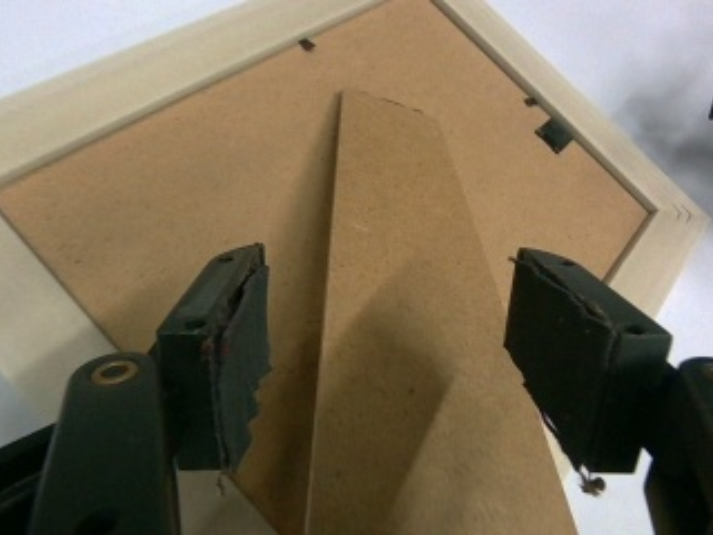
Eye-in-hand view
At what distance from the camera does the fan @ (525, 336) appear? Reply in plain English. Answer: No fan in view, so I can't say.
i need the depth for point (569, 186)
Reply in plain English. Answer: Measured from the camera, point (569, 186) is 21.1 centimeters away.
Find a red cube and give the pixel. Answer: I'd need a view that shows the red cube, and this one doesn't.
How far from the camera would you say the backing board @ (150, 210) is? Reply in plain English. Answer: The distance between the lens and the backing board @ (150, 210) is 14.7 centimeters.
